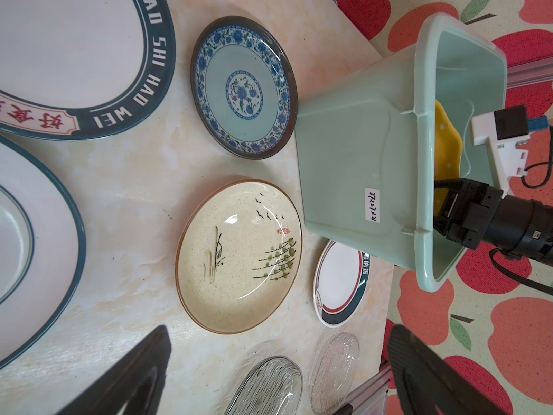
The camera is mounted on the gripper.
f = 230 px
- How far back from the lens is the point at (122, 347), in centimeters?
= 24.2
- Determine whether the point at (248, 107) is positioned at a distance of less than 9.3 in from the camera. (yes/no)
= no
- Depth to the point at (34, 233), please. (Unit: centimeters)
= 19.3
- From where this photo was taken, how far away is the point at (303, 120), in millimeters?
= 316
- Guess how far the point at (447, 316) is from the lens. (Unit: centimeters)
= 58.6
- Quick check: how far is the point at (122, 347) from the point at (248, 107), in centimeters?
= 28.7
